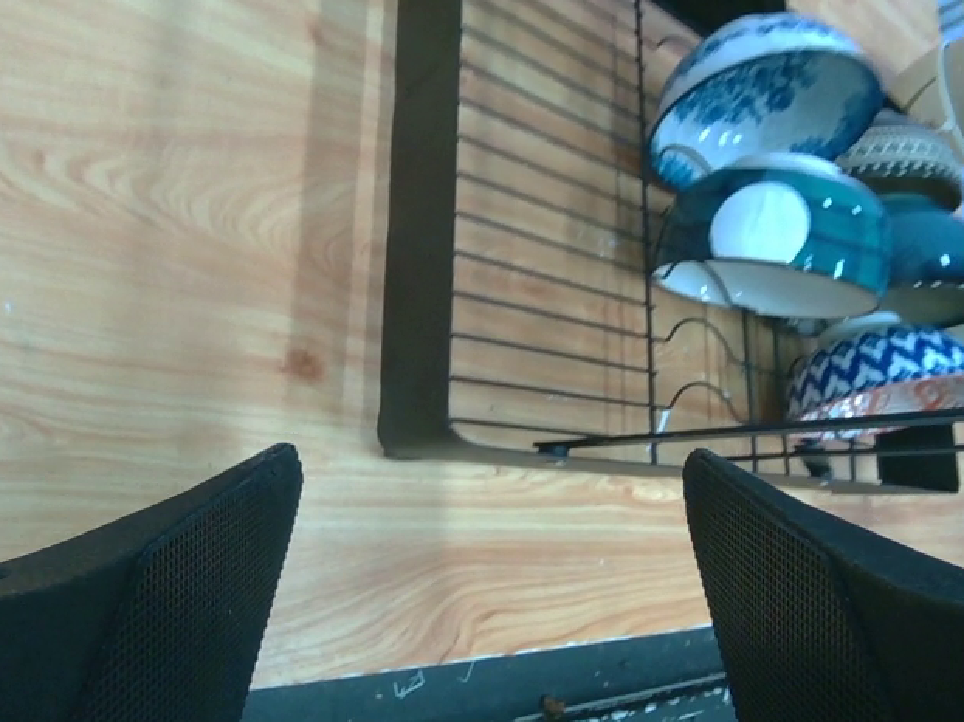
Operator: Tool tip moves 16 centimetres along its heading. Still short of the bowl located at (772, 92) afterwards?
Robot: yes
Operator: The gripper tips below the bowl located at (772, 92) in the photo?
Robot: yes
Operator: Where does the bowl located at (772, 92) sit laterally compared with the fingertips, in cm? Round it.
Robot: right 15
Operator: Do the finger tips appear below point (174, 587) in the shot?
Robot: no
